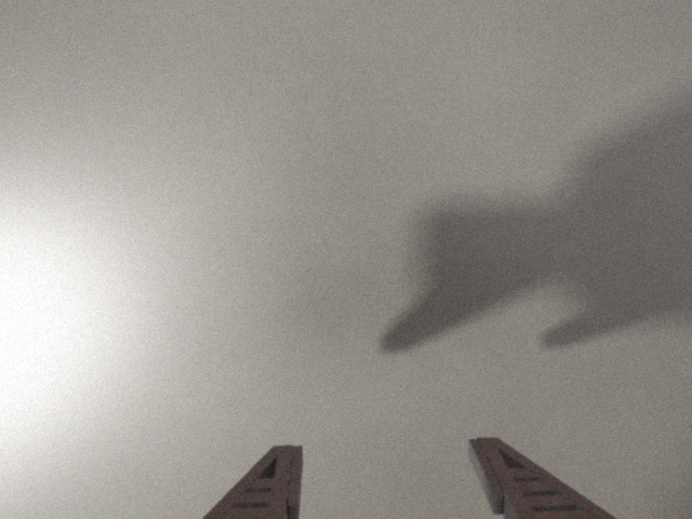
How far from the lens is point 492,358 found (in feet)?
0.48

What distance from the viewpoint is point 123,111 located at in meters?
0.13

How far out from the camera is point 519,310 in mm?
145

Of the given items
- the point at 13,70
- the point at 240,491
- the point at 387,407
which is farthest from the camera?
the point at 387,407

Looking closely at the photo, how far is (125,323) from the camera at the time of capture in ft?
0.47

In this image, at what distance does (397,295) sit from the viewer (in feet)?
0.47

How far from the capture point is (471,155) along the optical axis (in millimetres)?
135

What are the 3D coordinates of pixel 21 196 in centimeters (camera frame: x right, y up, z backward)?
(-7.9, 1.5, -13.5)

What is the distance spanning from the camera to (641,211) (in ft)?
0.46

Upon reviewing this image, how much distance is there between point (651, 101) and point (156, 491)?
0.535 feet

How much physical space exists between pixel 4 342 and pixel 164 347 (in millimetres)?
41

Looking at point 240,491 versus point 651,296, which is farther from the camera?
point 651,296

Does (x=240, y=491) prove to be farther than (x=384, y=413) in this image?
No

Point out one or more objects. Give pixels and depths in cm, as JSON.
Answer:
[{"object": "tray", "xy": [343, 252], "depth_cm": 14.0}]

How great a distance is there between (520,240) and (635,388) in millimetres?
53

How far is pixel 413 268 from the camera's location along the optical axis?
14.2 centimetres

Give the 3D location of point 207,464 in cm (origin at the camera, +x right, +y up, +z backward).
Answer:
(-3.8, -5.6, -15.3)
